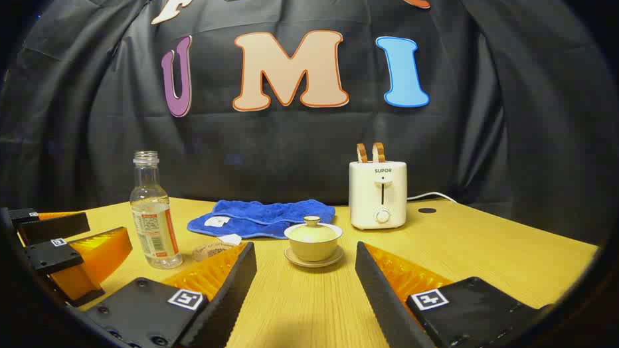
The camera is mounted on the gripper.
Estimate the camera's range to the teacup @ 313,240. 30.2 cm.
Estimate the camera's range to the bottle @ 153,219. 24.3 cm.
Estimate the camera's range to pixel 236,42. 59.4 cm.
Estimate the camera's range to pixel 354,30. 59.7 cm.
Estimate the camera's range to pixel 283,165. 69.6 cm.
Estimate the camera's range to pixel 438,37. 57.0 cm.
